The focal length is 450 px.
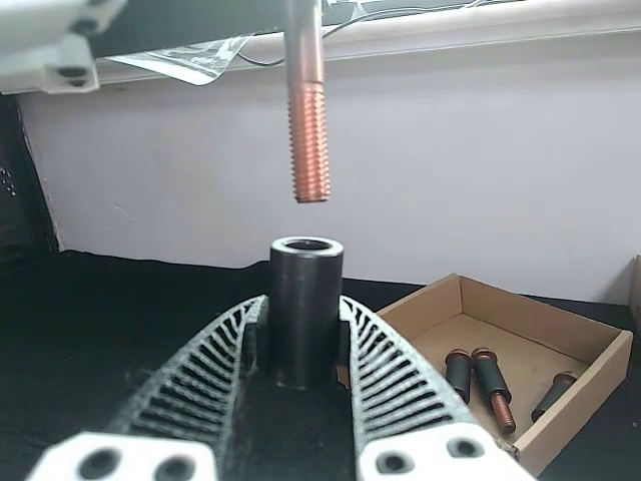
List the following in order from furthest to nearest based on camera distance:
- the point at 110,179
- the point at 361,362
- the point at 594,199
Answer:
1. the point at 110,179
2. the point at 594,199
3. the point at 361,362

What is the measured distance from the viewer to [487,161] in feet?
1.451

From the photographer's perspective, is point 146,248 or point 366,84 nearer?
point 366,84

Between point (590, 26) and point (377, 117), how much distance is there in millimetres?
195

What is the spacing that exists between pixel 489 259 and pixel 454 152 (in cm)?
11.7

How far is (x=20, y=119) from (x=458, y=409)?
758mm

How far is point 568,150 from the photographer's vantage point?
1.350ft

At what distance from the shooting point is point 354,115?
1.571 feet

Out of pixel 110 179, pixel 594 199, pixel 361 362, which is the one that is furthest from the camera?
pixel 110 179

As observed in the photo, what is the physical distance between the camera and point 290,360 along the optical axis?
123mm

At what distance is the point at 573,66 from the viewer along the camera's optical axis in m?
0.387

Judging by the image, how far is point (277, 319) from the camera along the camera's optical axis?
12.3 centimetres

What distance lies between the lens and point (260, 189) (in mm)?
558

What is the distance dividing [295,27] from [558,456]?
0.295m

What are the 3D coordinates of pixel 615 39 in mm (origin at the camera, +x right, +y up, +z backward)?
(240, 158, -366)

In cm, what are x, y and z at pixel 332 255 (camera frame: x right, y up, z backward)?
(0.4, -0.5, -12.1)

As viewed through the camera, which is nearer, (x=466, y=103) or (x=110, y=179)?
(x=466, y=103)

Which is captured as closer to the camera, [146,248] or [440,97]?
[440,97]

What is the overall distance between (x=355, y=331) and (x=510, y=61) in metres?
0.373

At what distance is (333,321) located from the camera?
124mm

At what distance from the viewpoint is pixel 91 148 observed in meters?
0.647

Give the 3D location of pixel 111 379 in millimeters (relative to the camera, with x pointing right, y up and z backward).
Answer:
(-189, -132, -418)

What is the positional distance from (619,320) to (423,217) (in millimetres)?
201
